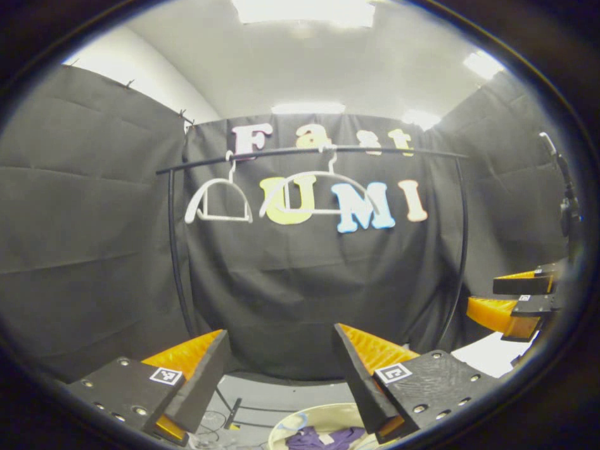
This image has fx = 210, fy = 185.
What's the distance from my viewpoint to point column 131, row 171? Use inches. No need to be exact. about 30in
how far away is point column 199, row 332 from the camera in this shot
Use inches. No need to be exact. about 40in
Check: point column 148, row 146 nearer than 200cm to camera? yes
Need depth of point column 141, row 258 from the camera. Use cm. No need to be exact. about 78cm
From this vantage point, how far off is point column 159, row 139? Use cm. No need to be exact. about 96cm
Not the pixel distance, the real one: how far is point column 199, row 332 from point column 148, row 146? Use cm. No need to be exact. about 138cm
